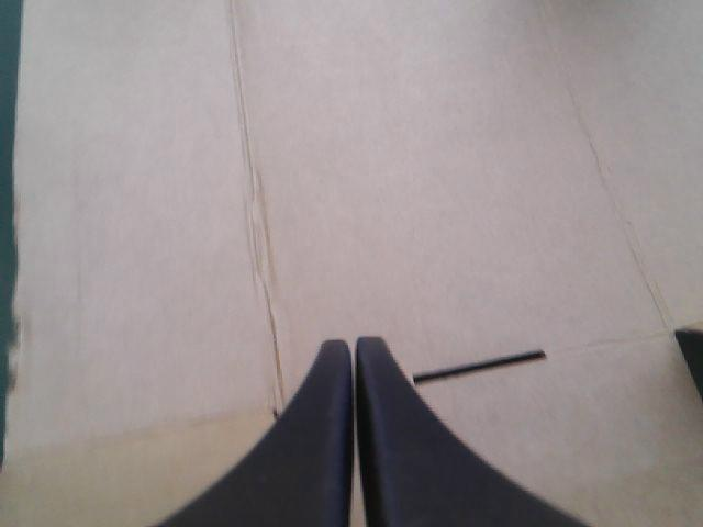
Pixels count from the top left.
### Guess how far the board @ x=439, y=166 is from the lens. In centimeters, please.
Roughly 31.4 centimeters from the viewpoint.

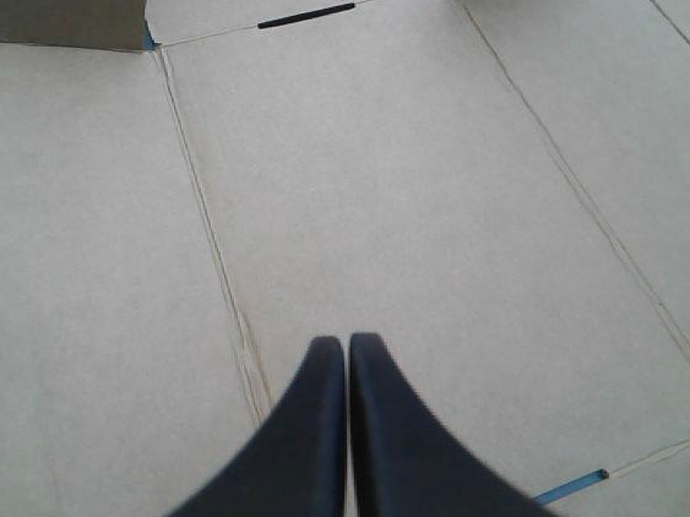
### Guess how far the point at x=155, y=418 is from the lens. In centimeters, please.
Roughly 30.2 centimeters from the viewpoint.

